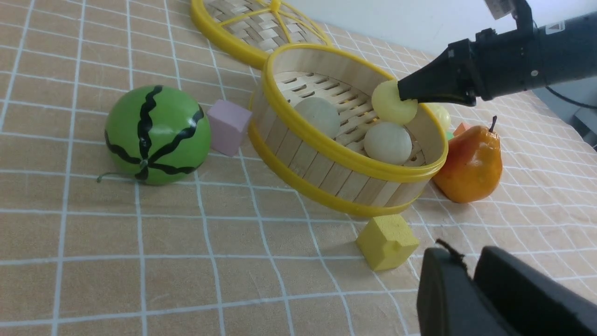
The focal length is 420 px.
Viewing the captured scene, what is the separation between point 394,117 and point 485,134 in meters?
0.106

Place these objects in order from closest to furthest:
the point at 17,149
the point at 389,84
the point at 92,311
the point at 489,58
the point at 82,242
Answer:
the point at 92,311 < the point at 82,242 < the point at 17,149 < the point at 489,58 < the point at 389,84

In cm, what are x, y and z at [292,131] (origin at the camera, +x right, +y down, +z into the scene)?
(-0.8, -3.8, 38.9)

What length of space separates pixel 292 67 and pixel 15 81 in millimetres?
282

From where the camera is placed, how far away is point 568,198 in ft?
2.206

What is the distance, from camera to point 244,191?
0.379 m

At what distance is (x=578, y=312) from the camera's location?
86 millimetres

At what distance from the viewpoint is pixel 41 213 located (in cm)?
28.0

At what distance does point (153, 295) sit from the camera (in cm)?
27.2

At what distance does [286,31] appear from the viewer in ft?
1.939

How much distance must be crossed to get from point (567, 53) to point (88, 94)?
42.5 centimetres

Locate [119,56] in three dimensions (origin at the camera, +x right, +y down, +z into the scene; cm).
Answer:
(-19.1, -12.3, 44.5)

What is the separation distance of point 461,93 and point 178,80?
0.296 metres

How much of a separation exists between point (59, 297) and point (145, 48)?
1.035ft

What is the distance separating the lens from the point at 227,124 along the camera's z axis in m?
0.384

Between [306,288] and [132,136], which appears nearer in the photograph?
[132,136]

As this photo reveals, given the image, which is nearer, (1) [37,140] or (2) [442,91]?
(1) [37,140]

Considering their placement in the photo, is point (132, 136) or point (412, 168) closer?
point (132, 136)

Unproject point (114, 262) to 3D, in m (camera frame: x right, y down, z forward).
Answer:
(-0.122, 0.059, 0.276)

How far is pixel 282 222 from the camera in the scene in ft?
1.213

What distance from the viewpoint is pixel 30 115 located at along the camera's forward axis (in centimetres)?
33.6

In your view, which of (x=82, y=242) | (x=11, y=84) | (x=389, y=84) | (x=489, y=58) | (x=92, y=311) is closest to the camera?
(x=92, y=311)

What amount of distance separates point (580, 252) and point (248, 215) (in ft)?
1.505
